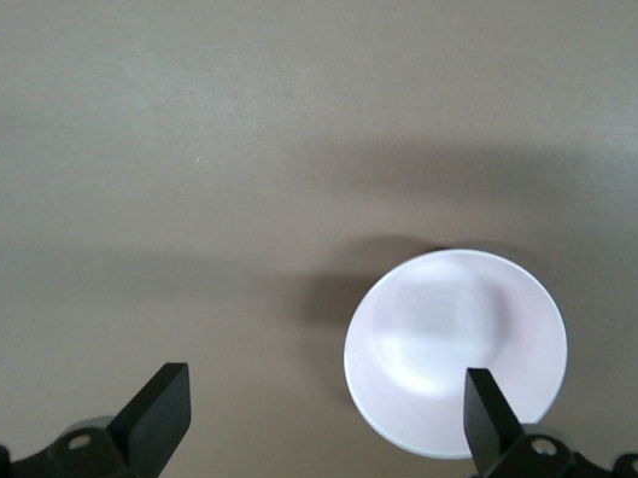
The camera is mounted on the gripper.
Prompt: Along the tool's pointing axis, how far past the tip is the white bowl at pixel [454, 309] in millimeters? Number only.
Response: 118

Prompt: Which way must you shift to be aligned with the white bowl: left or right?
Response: right

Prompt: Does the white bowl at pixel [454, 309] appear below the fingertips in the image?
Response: no

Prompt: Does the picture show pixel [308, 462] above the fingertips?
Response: no

